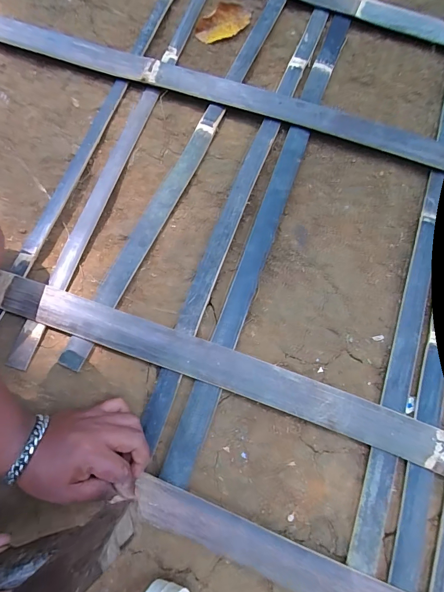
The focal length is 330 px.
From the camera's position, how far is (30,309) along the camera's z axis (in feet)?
1.40

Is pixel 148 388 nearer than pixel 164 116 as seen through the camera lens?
Yes

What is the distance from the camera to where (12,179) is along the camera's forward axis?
20.41 inches

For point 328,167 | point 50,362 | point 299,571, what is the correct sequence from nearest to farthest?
point 299,571 → point 50,362 → point 328,167

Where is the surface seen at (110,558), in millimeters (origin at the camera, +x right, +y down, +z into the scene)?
(-78, 184, 235)

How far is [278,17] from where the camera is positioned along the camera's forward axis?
0.60 m

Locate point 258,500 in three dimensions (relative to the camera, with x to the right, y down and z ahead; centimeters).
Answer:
(4.2, 23.2, 37.9)

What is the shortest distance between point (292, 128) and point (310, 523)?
0.54 m

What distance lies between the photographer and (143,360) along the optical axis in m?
0.42

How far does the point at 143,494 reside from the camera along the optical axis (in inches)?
14.28

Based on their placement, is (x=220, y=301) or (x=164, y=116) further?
(x=164, y=116)

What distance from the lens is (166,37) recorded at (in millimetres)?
598

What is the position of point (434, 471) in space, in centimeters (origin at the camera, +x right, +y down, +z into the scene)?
(23.6, 19.5, 37.1)

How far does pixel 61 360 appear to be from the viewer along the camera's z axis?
420mm

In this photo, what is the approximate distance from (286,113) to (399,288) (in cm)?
31.3

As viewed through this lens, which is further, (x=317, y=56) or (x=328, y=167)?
(x=317, y=56)

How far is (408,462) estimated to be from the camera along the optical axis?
37.8cm

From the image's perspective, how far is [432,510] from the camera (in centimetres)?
37.1

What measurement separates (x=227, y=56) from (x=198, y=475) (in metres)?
0.66

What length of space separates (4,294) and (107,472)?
0.841 feet

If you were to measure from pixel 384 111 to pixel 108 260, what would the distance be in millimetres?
505

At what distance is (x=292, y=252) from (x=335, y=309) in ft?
0.33

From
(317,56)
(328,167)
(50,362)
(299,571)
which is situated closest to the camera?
(299,571)
